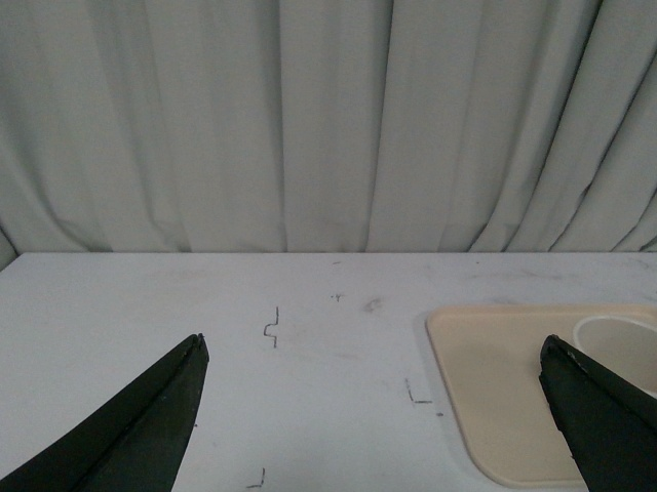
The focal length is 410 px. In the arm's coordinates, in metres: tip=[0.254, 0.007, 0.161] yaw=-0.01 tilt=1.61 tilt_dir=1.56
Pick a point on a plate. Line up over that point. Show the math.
Plate: pixel (484, 388)
Spot straight below the gripper: below the picture
Error right in the picture ≈ 0.155 m
Error up in the picture ≈ 0.215 m
Picture right, in the arm's axes = (cos(yaw), sin(yaw)) = (cos(-0.01), sin(-0.01)) = (1.000, -0.010)
Picture up, in the arm's axes = (-sin(yaw), cos(yaw)) = (0.010, 1.000)
Move = error right × picture right + error up × picture up = 0.155 × (1.000, -0.010) + 0.215 × (0.010, 1.000) = (0.157, 0.213) m
Target = tip + move = (0.254, 0.007) + (0.157, 0.213) = (0.411, 0.220) m
Length of the move = √(0.157² + 0.213²) = 0.265 m
Already lined up (within 0.02 m)? 0.265 ≥ 0.02, so no
